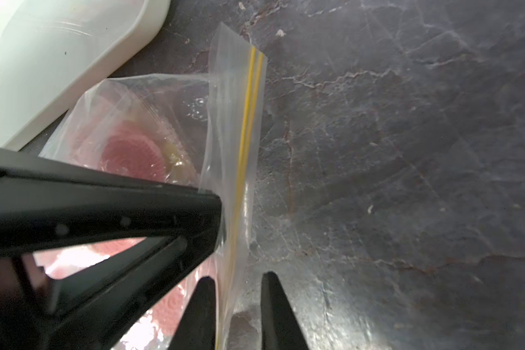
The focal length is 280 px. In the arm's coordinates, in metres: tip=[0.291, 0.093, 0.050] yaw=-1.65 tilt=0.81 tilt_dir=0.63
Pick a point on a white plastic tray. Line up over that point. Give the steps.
White plastic tray: pixel (68, 4)
Where the gripper would land: (286, 265)
Gap right in the picture ~ -0.211 m
Gap up in the picture ~ 0.187 m
Picture right, in the arm's axes = (cos(yaw), sin(yaw)) = (cos(-1.65), sin(-1.65)) = (-0.079, -0.997)
Picture up, in the arm's axes = (-sin(yaw), cos(yaw)) = (0.997, -0.079)
Move = gap right * picture right + gap up * picture up = -0.211 * (-0.079, -0.997) + 0.187 * (0.997, -0.079) = (0.203, 0.196) m
Target = tip + move = (0.291, 0.093) + (0.203, 0.196) = (0.494, 0.289) m
Distance to move = sqrt(0.203**2 + 0.196**2) = 0.282 m
Lined up to begin with (within 0.02 m)? 0.282 >= 0.02, so no
